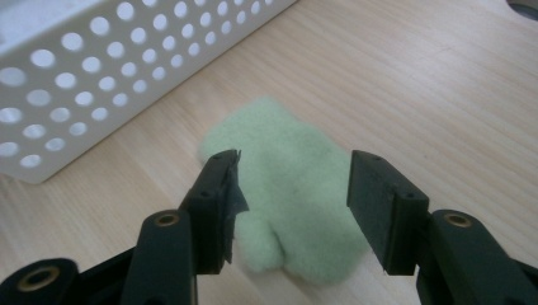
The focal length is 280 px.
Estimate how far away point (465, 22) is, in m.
0.225
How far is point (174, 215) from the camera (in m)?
0.068
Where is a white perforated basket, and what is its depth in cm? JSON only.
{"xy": [95, 76], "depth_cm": 15.0}
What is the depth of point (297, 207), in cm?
15.7
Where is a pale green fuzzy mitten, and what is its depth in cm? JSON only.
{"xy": [292, 191], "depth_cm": 16.1}
